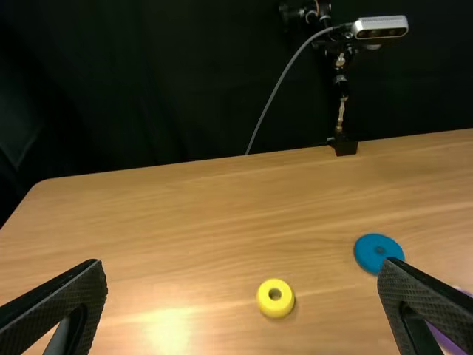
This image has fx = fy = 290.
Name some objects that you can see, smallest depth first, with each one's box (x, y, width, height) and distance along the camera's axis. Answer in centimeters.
- yellow ring: [256, 279, 39, 39]; 35.2 cm
- blue disc: [354, 234, 51, 41]; 40.9 cm
- silver camera: [351, 16, 58, 24]; 43.9 cm

